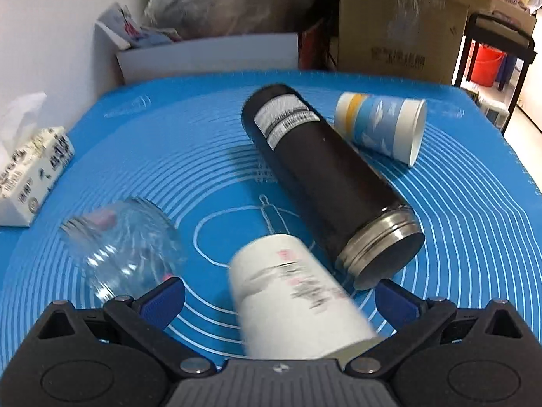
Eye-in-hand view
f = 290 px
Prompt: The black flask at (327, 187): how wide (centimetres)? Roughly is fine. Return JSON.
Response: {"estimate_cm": 6}

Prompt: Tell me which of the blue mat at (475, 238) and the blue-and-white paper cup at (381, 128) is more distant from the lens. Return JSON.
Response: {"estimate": "blue-and-white paper cup"}

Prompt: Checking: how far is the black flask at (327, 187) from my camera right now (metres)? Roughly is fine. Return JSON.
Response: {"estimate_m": 0.18}

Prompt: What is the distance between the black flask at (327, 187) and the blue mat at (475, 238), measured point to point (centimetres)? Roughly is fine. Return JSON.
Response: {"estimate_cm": 15}

